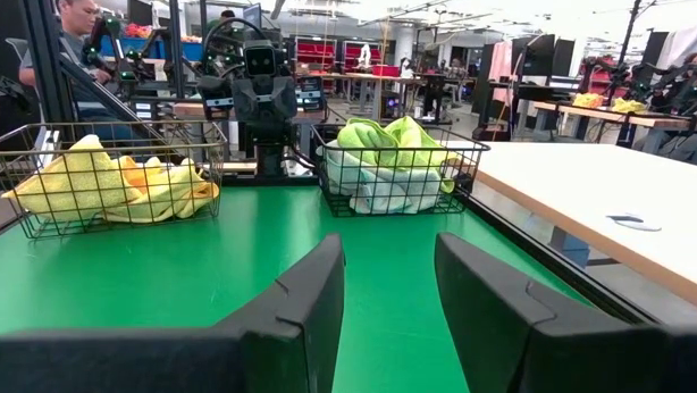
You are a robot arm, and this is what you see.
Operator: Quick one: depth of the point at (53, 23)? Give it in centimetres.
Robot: 60.1 centimetres.
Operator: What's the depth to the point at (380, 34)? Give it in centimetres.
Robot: 472.7 centimetres.
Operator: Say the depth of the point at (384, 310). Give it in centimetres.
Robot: 38.3 centimetres.
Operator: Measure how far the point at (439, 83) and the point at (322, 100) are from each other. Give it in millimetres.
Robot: 4547 millimetres.
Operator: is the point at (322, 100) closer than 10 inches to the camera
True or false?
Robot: False.
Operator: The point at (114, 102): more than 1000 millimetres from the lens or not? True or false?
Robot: False.
